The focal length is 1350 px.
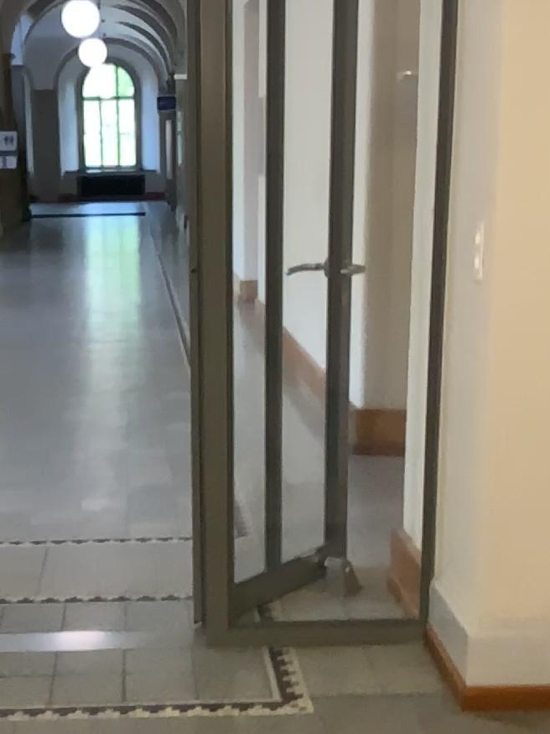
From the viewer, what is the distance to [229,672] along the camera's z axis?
372cm

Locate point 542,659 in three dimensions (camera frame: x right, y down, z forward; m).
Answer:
(0.70, 0.77, 3.54)

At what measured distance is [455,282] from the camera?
3.73 meters

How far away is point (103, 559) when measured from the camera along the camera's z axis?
15.3 ft

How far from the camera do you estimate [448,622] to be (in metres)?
3.76

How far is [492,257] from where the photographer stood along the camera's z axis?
3420mm

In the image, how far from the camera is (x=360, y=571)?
14.8ft

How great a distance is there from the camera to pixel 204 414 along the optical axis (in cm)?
386

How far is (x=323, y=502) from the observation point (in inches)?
161

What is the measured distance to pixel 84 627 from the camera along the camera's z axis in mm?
4020
